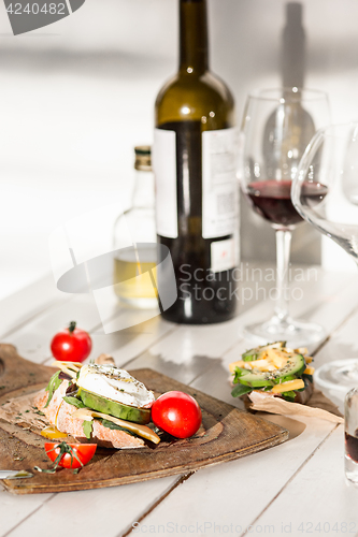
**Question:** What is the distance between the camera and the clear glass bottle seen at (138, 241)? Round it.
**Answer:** 44 inches.

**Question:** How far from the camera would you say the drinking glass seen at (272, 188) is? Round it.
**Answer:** Somewhere near 39 inches.

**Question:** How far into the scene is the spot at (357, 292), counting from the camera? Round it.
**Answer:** Somewhere near 44 inches.

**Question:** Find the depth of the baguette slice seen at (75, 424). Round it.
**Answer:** It's about 30 inches away.

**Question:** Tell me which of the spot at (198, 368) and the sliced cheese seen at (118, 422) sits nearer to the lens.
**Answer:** The sliced cheese seen at (118, 422) is the nearer one.

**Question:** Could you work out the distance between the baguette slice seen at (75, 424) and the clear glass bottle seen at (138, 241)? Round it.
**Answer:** They're about 15 inches apart.

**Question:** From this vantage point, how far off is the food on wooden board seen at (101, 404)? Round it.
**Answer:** Close to 30 inches.

